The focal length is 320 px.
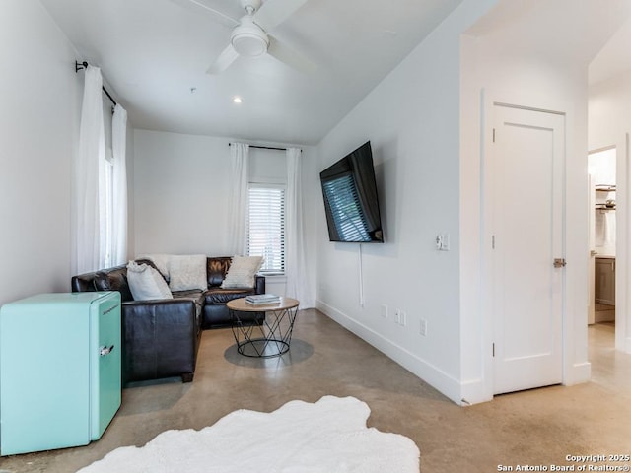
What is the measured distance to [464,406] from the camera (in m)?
2.24

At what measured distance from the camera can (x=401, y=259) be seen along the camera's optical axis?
306 cm

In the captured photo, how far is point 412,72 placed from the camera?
9.39 feet

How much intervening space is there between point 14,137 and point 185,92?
1.92 metres

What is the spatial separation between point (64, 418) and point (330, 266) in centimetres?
360

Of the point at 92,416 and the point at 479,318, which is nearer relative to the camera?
the point at 92,416

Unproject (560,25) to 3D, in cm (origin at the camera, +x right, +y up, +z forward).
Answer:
(178, 154, 236)

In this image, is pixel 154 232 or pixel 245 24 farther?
pixel 154 232

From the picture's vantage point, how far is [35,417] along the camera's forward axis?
5.78 feet

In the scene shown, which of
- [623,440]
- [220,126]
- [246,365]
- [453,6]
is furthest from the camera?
[220,126]

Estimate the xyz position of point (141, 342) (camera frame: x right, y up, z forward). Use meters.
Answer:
(-1.34, -0.82, 2.51)

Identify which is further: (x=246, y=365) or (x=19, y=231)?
(x=246, y=365)

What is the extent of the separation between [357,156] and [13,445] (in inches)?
128

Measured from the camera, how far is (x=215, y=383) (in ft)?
8.59

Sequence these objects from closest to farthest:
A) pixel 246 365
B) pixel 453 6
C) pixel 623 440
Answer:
pixel 623 440, pixel 453 6, pixel 246 365

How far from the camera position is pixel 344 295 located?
4.45m

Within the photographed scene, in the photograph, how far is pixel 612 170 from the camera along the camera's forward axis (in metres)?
4.85

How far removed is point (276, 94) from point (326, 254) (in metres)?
2.49

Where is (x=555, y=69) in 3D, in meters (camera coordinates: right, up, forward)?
(1.92, 1.33, 2.59)

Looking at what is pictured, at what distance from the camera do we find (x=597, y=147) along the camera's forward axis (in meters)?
3.61

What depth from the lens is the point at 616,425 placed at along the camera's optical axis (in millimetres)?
2010

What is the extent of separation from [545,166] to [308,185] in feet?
12.0

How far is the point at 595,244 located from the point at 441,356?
4.03 meters
